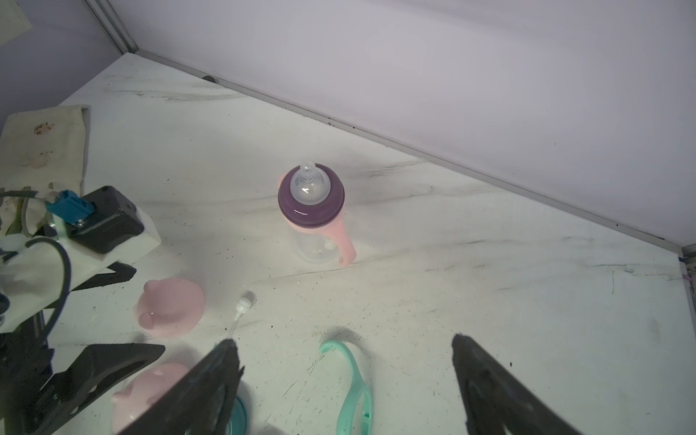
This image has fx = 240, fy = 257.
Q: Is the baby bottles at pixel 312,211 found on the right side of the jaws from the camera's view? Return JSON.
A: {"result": false}
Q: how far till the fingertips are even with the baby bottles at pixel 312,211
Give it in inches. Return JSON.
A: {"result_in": 5.8}
